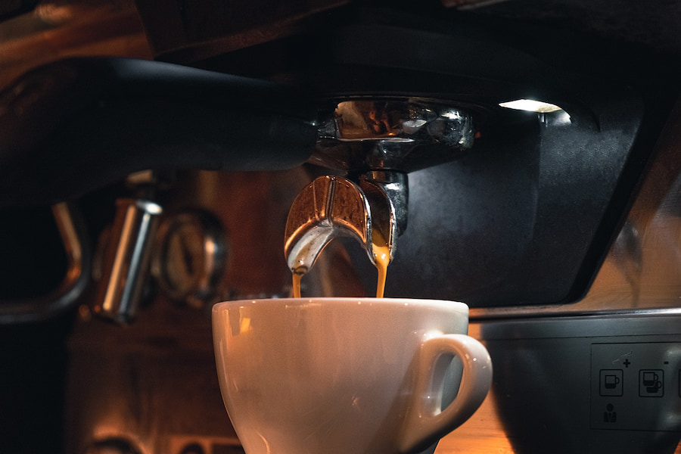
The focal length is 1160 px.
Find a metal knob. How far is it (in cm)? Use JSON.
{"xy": [127, 259], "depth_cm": 65.1}
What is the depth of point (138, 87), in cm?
38.0
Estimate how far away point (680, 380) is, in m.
0.432
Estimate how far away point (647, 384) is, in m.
0.439
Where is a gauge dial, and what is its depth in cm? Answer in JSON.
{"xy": [191, 256], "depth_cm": 64.9}
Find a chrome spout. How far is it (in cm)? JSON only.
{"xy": [337, 218], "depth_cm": 44.9}
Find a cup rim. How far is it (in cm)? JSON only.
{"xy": [346, 301], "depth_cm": 40.5}
